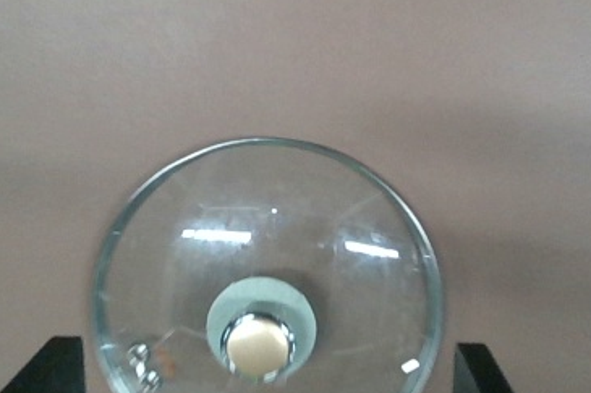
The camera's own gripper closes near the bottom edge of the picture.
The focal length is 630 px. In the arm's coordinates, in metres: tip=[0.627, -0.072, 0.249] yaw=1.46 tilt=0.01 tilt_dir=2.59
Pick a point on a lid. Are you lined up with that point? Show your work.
Lid: at (267, 230)
Going straight down, the gripper lands at: (293, 203)
Gap right in the picture: about -0.017 m
Gap up in the picture: about -0.018 m
Picture right, in the arm's axes = (cos(yaw), sin(yaw)) = (cos(1.46), sin(1.46)) = (0.111, 0.994)
Picture up, in the arm's axes = (-sin(yaw), cos(yaw)) = (-0.994, 0.111)
Move = gap right * picture right + gap up * picture up = -0.017 * (0.111, 0.994) + (-0.018) * (-0.994, 0.111) = (0.016, -0.019) m
New position = tip + move = (0.627, -0.072) + (0.016, -0.019) = (0.643, -0.091) m
Distance to move = sqrt(0.016^2 + (-0.019)^2) = 0.025 m
Lined up (within 0.02 m)? 0.025 >= 0.02, so no
